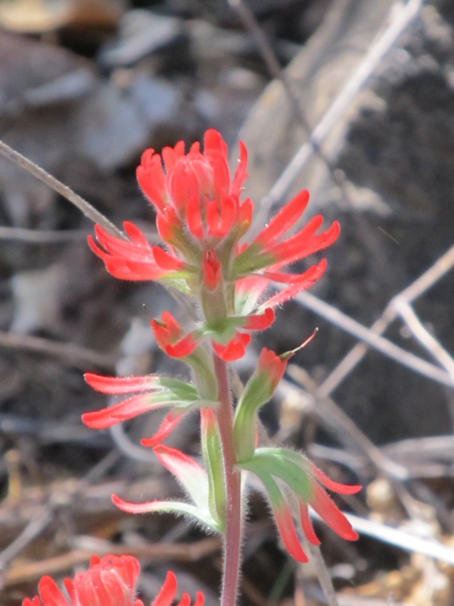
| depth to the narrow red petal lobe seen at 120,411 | 7 in |
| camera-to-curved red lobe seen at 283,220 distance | 7 in |
